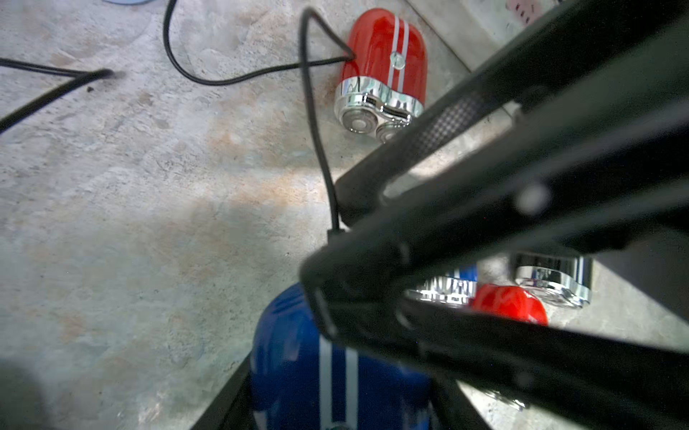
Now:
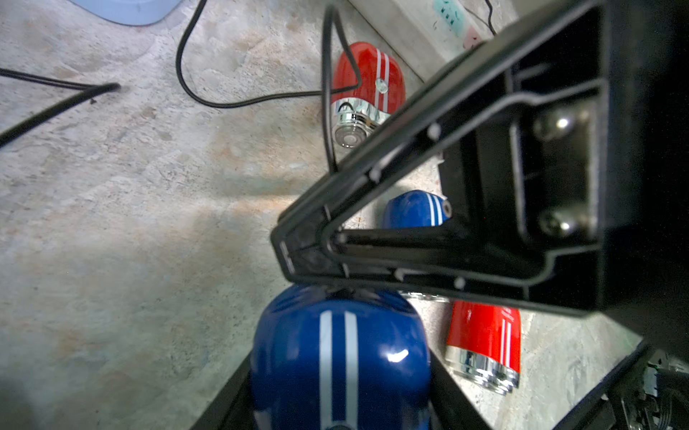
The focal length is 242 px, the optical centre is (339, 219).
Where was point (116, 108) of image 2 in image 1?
[113, 96]
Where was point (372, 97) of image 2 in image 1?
[385, 74]
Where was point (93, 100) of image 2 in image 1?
[89, 87]
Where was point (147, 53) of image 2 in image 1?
[143, 34]
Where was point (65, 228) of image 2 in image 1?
[67, 219]
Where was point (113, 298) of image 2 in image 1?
[113, 287]
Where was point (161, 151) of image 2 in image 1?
[158, 140]
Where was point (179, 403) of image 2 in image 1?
[176, 391]
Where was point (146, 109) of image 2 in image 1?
[142, 95]
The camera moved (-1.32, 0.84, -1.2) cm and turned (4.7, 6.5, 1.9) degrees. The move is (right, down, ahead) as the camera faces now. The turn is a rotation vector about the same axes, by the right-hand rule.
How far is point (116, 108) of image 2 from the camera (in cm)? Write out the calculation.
In image 1: (113, 96)
Lens distortion: small
Without the rotation = (113, 96) rotated by (-4.7, -6.5, -1.9) degrees = (62, 115)
Parallax in x = 62 - 116 = -54 px
Pixels from centre = 62 - 339 = -277 px
Depth = (focal length × move right - pixels from centre × move ahead) / parallax = (242 × (-1.32) - (-277) × (-1.2)) / (-54) = (-319.44 - 332.4) / (-54) = -651.84 / (-54) = 12.1 cm
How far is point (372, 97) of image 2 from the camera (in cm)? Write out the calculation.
In image 1: (385, 74)
Lens distortion: small, but non-square pixels can throw off triangulation
Depth by eye ≈ 15.1 cm
